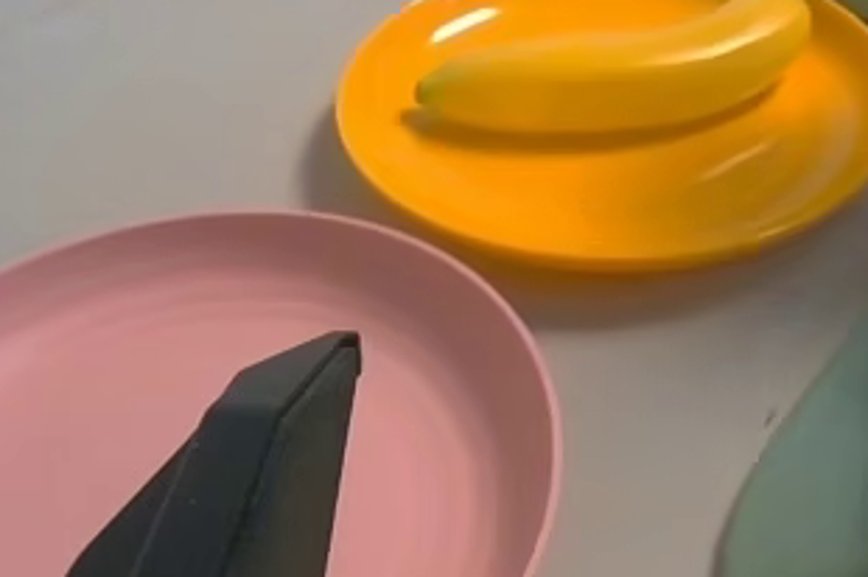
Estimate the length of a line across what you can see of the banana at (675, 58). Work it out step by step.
True size ≈ 13.6 cm
Endpoints: (463, 125), (808, 18)
Size in pixels = √((808 - 463)² + (125 - 18)²) = 361 px
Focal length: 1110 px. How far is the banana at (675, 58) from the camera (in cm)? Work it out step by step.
Depth = focal length · true size / size in pixels = 1110 · 13.6 / 361 = 41.8 cm
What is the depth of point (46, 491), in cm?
28.6
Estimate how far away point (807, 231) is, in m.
0.362
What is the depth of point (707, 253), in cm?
33.2
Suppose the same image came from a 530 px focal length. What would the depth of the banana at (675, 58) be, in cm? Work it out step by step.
Depth = focal length · true size / size in pixels = 530 · 13.6 / 361 = 20.0 cm
